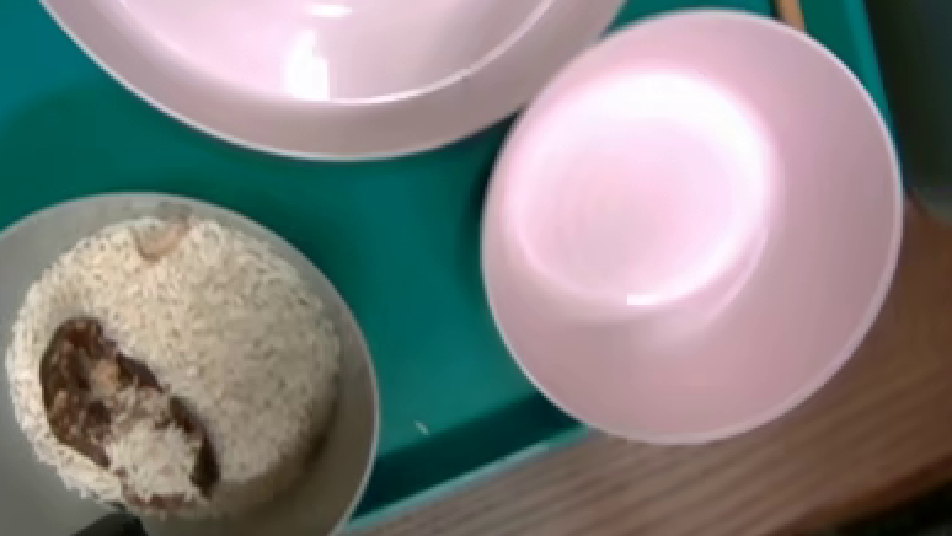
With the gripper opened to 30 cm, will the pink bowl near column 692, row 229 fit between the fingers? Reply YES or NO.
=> YES
